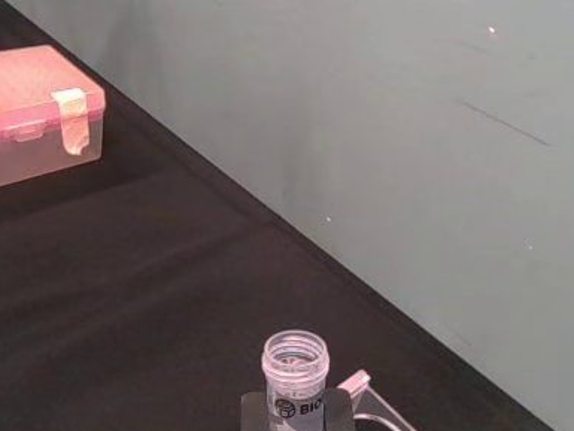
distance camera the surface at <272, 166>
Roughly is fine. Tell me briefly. 93 cm or so.
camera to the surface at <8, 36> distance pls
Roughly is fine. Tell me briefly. Around 53 cm.
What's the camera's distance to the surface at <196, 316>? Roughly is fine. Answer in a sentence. The depth is 32 cm.
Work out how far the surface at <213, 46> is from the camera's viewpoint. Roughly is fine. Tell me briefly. 92 cm from the camera.
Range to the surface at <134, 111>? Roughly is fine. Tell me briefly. 47 cm from the camera.
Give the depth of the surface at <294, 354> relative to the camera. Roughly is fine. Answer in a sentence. It's 15 cm away.
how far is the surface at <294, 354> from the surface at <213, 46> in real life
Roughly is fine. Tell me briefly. About 84 cm apart.
